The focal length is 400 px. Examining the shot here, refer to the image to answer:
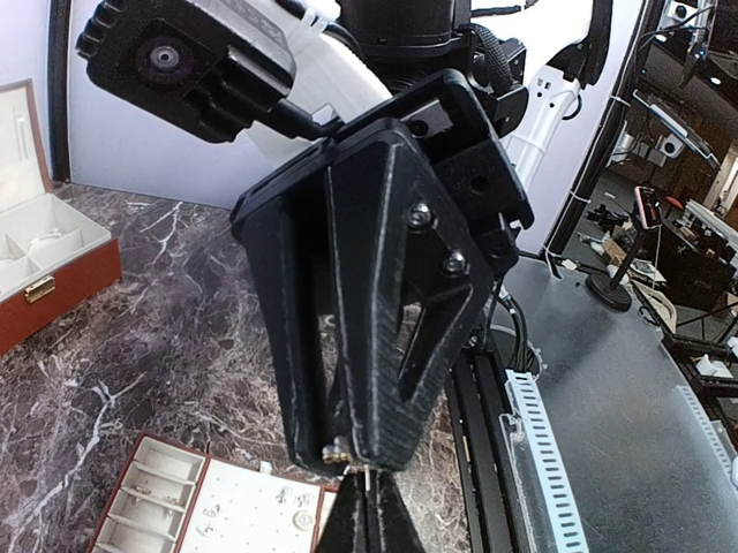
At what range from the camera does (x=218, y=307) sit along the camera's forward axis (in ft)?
1.435

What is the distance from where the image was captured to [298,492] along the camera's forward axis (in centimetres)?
26.4

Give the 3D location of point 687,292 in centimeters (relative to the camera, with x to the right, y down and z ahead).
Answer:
(273.2, 11.7, 250.7)

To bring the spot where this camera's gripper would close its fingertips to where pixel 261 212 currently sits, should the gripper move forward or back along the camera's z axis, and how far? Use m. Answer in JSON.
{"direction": "forward", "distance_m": 0.029}

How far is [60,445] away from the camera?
248mm

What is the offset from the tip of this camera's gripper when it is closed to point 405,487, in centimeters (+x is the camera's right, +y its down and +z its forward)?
(3.7, 12.8, 21.7)

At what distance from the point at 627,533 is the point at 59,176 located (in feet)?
3.513

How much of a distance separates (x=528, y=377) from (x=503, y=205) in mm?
402

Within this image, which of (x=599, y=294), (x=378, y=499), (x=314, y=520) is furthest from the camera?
(x=599, y=294)

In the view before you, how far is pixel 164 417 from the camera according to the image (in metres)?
0.307

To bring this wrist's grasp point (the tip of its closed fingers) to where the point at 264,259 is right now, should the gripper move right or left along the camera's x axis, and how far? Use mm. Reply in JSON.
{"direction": "left", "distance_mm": 30}

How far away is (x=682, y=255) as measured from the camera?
8.100 feet

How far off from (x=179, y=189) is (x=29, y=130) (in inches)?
12.63

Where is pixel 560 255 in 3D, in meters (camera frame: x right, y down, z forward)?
(0.417, -0.047, 0.749)

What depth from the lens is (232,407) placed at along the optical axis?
0.337m

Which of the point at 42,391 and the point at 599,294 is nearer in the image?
the point at 42,391

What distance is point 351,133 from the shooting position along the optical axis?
4.83 inches

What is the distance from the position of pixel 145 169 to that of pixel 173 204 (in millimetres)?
143

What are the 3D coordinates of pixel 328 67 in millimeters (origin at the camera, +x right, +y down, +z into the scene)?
(-10, -65, 110)

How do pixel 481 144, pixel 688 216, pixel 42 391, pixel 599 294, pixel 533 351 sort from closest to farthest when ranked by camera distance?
pixel 481 144 < pixel 42 391 < pixel 533 351 < pixel 599 294 < pixel 688 216

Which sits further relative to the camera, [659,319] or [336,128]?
[659,319]

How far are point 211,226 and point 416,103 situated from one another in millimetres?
521

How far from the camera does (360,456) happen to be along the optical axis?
0.077 m

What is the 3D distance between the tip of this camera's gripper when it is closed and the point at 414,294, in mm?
61

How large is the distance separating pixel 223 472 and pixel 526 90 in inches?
13.31

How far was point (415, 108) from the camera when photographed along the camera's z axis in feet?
0.373

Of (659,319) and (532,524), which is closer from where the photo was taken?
(532,524)
